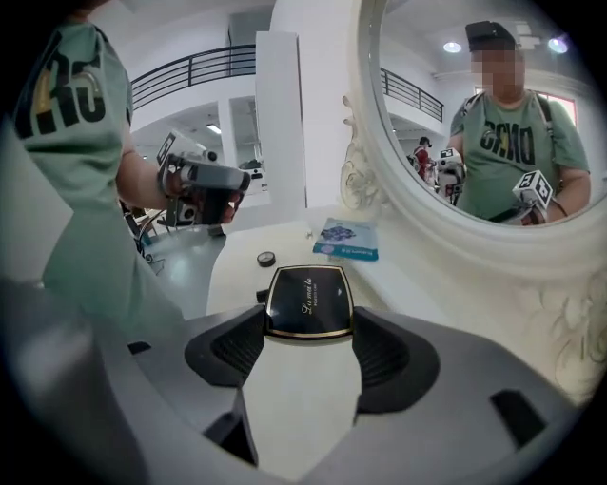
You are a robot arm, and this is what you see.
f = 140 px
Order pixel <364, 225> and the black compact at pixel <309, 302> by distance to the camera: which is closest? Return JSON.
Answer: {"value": "black compact at pixel <309, 302>"}
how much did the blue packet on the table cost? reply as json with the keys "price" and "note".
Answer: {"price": null, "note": "can't tell the price from the photo"}
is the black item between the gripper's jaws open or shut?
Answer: shut
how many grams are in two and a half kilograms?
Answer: 2,500 grams
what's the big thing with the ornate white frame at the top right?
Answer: it's a mirror with a carved white frame.
